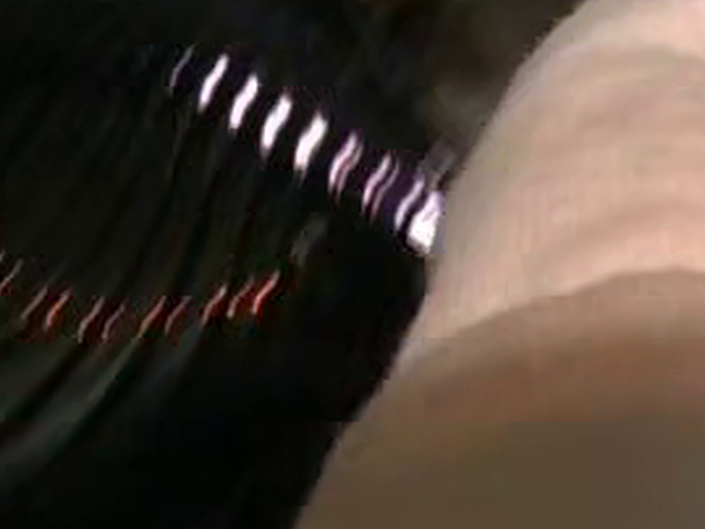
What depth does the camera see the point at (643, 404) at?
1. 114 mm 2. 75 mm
2
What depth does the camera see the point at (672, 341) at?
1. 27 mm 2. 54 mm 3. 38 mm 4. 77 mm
4
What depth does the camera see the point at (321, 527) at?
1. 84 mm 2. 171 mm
1
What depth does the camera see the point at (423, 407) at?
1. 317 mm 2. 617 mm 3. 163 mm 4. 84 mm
4
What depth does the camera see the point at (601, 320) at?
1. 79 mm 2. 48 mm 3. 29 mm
1
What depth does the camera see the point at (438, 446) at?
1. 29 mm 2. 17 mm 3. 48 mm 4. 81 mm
4
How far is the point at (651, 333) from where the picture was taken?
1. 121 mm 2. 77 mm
2
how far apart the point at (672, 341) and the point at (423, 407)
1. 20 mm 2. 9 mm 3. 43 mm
1
